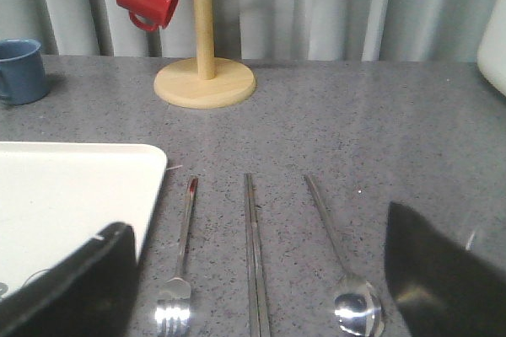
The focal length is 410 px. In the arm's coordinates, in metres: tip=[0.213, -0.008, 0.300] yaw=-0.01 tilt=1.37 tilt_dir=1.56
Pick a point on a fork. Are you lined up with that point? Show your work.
Fork: pixel (180, 267)
Where the gripper would land, going straight down: below the image
Gap right in the image ≈ -0.073 m
Gap up in the image ≈ 0.152 m
Image right, in the arm's axes = (cos(yaw), sin(yaw)) = (cos(-0.01), sin(-0.01)) = (1.000, -0.010)
Image up, in the arm's axes = (-sin(yaw), cos(yaw)) = (0.010, 1.000)
Move = gap right · image right + gap up · image up = -0.073 · (1.000, -0.010) + 0.152 · (0.010, 1.000) = (-0.071, 0.153) m
Goal = tip + move = (0.213, -0.008) + (-0.071, 0.153) = (0.142, 0.145) m
Length of the move = √((-0.071)² + 0.153²) = 0.169 m
Lined up (within 0.02 m)? 0.169 ≥ 0.02, so no
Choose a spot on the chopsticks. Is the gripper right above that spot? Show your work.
Chopsticks: pixel (255, 262)
Where the gripper would land, going straight down: below the image
Gap right in the image ≈ -0.010 m
Gap up in the image ≈ 0.158 m
Image right, in the arm's axes = (cos(yaw), sin(yaw)) = (cos(-0.01), sin(-0.01)) = (1.000, -0.010)
Image up, in the arm's axes = (-sin(yaw), cos(yaw)) = (0.010, 1.000)
Move = gap right · image right + gap up · image up = -0.010 · (1.000, -0.010) + 0.158 · (0.010, 1.000) = (-0.008, 0.158) m
Goal = tip + move = (0.213, -0.008) + (-0.008, 0.158) = (0.205, 0.150) m
Length of the move = √((-0.008)² + 0.158²) = 0.158 m
Lined up (within 0.02 m)? 0.158 ≥ 0.02, so no
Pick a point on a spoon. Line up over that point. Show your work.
Spoon: pixel (342, 259)
Where the gripper would land, going straight down: below the image
Gap right in the image ≈ 0.063 m
Gap up in the image ≈ 0.162 m
Image right, in the arm's axes = (cos(yaw), sin(yaw)) = (cos(-0.01), sin(-0.01)) = (1.000, -0.010)
Image up, in the arm's axes = (-sin(yaw), cos(yaw)) = (0.010, 1.000)
Move = gap right · image right + gap up · image up = 0.063 · (1.000, -0.010) + 0.162 · (0.010, 1.000) = (0.065, 0.161) m
Goal = tip + move = (0.213, -0.008) + (0.065, 0.161) = (0.278, 0.153) m
Length of the move = √(0.065² + 0.161²) = 0.174 m
Lined up before the move (within 0.02 m)? 0.174 ≥ 0.02, so no
